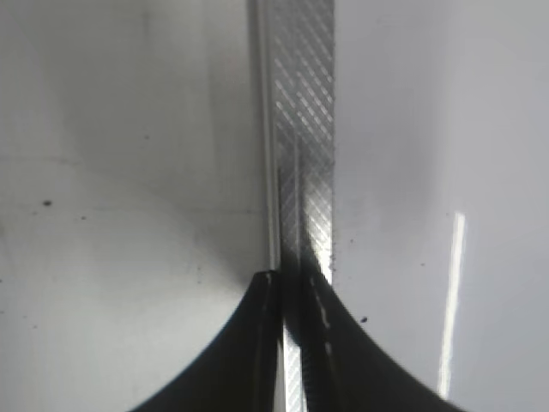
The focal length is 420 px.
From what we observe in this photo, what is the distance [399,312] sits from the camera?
144 millimetres

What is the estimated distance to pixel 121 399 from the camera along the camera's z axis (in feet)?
0.439

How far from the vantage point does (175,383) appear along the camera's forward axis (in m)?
0.069

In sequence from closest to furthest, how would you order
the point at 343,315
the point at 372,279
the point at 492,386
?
1. the point at 343,315
2. the point at 372,279
3. the point at 492,386

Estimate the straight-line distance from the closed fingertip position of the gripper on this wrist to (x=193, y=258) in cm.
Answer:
3.1

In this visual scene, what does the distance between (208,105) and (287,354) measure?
7.8 cm

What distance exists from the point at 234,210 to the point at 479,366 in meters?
0.113

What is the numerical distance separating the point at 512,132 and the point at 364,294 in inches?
2.73

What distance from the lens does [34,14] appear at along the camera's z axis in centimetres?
10.0

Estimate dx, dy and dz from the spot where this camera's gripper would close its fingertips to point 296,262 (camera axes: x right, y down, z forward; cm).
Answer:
(0.4, -1.5, 0.2)

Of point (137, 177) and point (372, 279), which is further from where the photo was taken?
point (372, 279)

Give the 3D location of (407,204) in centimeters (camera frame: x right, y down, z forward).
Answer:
(4.2, 0.4, 13.3)

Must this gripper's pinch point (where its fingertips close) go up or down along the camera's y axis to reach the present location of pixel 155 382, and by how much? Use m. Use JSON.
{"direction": "down", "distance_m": 0.025}

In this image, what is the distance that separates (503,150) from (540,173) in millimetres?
18

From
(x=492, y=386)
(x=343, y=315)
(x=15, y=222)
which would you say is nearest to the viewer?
(x=343, y=315)

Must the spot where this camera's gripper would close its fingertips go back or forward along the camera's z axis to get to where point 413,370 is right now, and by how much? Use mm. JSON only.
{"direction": "forward", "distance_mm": 33}

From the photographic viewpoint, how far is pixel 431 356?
0.503 ft

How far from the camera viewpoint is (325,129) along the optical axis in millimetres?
116

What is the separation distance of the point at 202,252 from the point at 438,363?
0.097 m

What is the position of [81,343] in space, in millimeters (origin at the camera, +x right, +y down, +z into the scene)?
(-57, 45, 126)

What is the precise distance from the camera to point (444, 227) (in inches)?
5.45

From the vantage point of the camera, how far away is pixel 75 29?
102 mm

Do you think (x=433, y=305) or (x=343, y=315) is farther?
(x=433, y=305)

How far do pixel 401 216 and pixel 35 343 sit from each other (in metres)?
0.115

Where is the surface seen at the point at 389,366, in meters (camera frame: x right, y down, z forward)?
(0.020, 0.030, 0.074)

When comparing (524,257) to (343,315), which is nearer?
(343,315)

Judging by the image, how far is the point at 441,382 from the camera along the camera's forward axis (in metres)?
0.158
